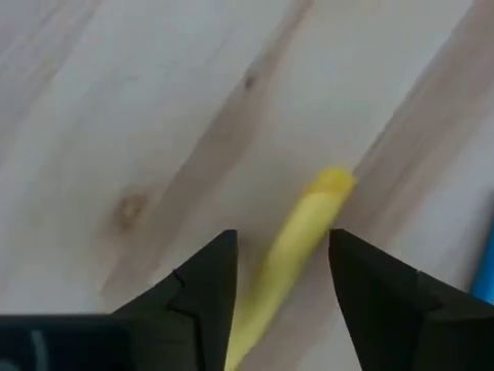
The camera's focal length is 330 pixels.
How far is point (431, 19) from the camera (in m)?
0.119
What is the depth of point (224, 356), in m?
0.085
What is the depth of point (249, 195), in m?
0.121
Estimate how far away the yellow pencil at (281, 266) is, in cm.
11.3
